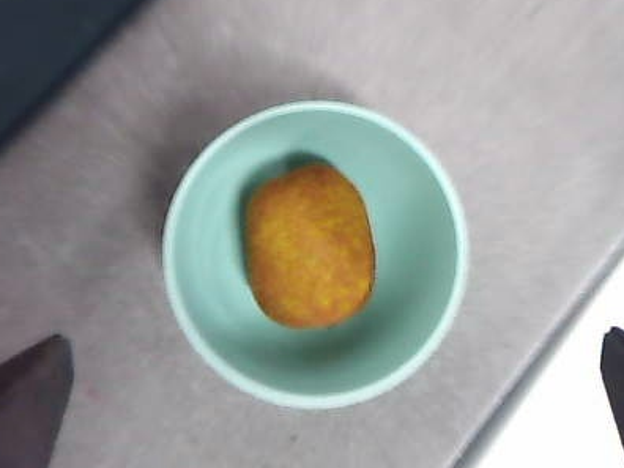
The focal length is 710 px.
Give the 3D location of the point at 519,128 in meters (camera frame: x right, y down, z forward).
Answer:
(0.104, -0.053, 0.351)

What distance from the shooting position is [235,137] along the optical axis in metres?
0.289

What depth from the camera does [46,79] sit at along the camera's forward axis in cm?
33.5

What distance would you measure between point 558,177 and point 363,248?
116 millimetres

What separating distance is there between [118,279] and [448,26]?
20.2cm

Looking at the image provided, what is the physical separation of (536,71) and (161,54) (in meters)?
0.186

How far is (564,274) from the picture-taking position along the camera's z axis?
1.144ft

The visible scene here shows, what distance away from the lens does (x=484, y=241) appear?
0.348 meters

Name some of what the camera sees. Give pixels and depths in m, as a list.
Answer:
- mint-green bowl (204, 274): 0.311 m
- orange-tan fruit (308, 243): 0.299 m

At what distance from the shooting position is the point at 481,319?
1.133ft

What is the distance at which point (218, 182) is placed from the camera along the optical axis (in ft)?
1.002

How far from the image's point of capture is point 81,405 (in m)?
0.332

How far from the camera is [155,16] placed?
1.127 feet

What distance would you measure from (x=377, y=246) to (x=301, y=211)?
4.9cm

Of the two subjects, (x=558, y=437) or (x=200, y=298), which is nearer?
(x=200, y=298)

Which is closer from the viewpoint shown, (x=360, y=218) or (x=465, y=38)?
(x=360, y=218)

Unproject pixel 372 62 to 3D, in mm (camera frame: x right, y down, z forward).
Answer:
(30, -85, 349)
